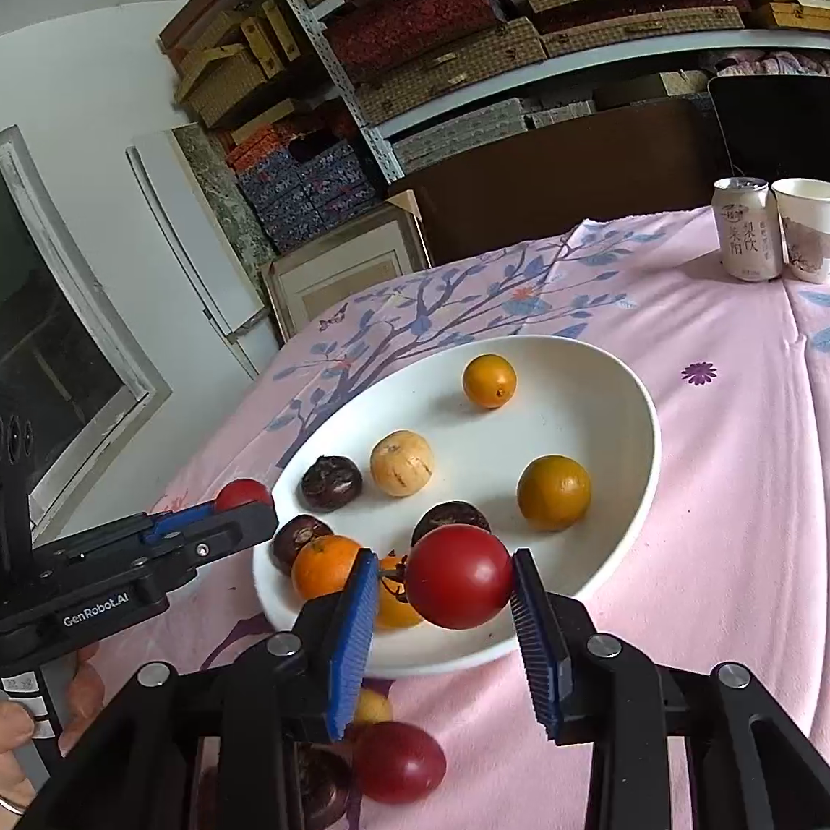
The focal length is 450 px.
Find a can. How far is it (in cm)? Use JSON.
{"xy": [745, 212], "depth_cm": 27.6}
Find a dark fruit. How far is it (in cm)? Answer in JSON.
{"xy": [332, 483], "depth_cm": 29.4}
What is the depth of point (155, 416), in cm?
117.4
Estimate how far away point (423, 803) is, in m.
0.145
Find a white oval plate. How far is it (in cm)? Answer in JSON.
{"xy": [580, 405], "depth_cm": 27.3}
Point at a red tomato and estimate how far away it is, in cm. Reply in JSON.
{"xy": [460, 578], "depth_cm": 10.7}
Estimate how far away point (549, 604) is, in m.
0.090
